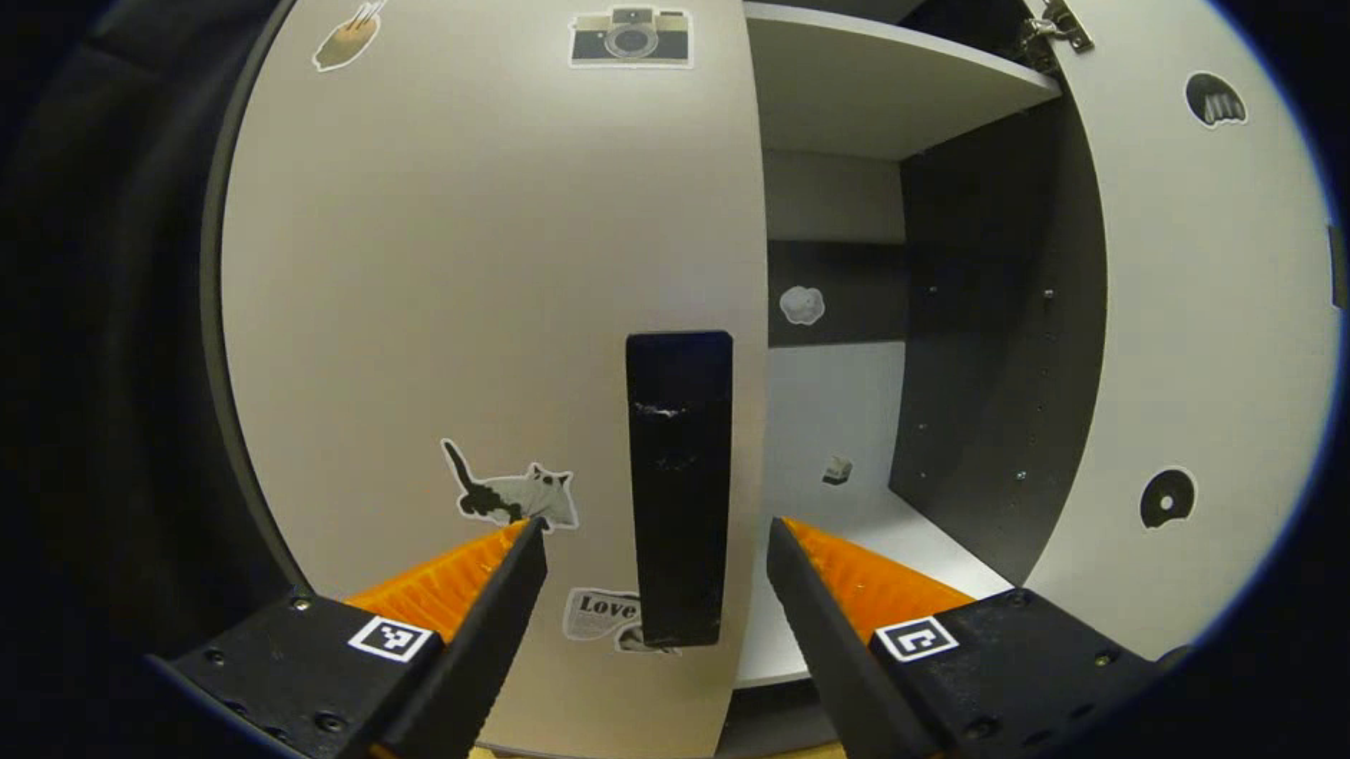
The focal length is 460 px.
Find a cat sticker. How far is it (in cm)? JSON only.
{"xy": [509, 493], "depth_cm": 16.5}
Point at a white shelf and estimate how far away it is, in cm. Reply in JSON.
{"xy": [874, 76], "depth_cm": 24.3}
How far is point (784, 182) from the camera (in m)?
0.455
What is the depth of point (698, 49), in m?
0.149
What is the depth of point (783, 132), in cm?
38.1
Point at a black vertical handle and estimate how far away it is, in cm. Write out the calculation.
Pixel: (680, 486)
Edge pixels: (632, 491), (730, 491)
Size in the image = 730 - 632 = 98 px
Actual size ~ 2.9 cm
Distance = focal length * actual size / size in the image = 460 * 2.9 / 98 = 13.6 cm
